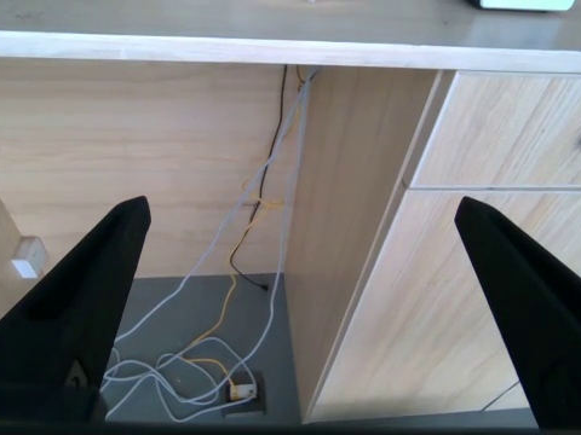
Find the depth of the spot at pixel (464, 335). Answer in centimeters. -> 70.1 cm
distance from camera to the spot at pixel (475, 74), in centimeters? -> 35.2 cm
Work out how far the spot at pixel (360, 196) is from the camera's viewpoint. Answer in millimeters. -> 563 mm
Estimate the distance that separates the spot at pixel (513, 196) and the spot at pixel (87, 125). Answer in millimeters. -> 820 mm
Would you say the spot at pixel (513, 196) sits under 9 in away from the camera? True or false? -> false
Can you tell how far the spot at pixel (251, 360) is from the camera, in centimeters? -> 110.9 cm
